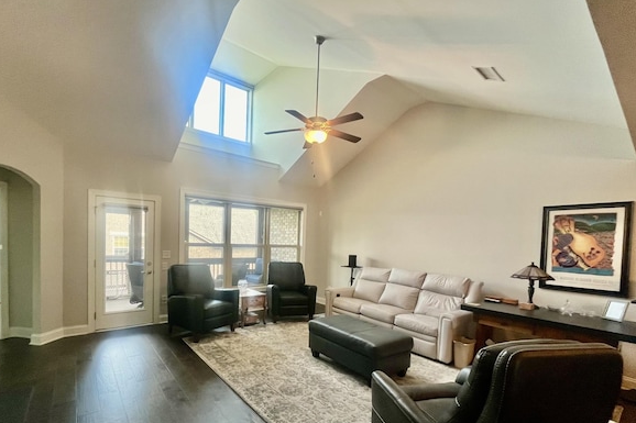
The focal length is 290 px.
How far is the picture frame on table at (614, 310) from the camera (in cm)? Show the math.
Opposite edges: (619, 299), (613, 321)
True size ~ 22.3 cm
Size in pixels = sqrt((619 - 613)**2 + (321 - 299)**2) = 23 px
Distance = focal length * true size / size in pixels = 290 * 22.3 / 23 = 281.2 cm
